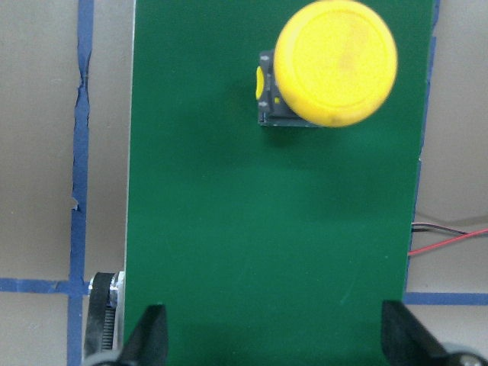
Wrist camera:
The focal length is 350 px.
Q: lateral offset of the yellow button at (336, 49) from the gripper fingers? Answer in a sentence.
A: Taken left-right from the claw, the yellow button at (336, 49) is located 1.9 cm right.
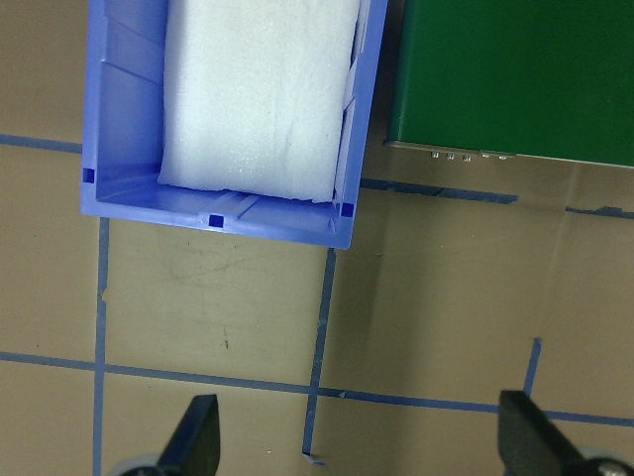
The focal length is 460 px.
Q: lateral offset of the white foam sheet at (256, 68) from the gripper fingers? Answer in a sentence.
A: Taken left-right from the claw, the white foam sheet at (256, 68) is located 7.0 cm left.
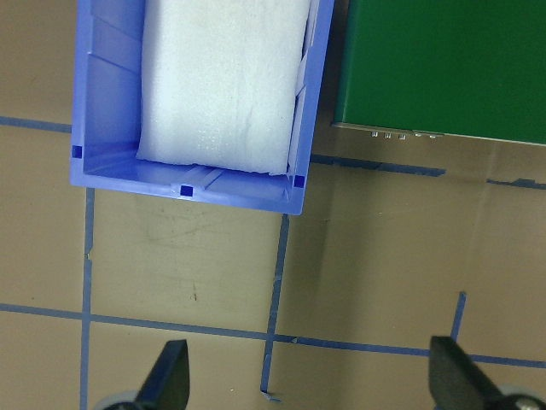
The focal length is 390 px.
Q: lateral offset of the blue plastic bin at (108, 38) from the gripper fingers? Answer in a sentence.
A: Taken left-right from the claw, the blue plastic bin at (108, 38) is located 15.8 cm left.
